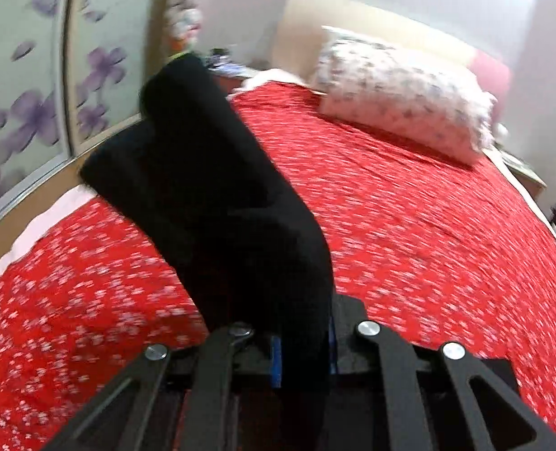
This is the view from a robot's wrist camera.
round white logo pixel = No round white logo visible
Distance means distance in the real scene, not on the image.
distance the spot at pixel column 186, row 316 to the spot at pixel column 103, row 307 = 112 mm
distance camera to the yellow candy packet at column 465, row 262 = Yellow candy packet not found
distant one of the spot at pixel column 128, row 82, the white flowered pillow at column 402, row 110 = The spot at pixel column 128, row 82
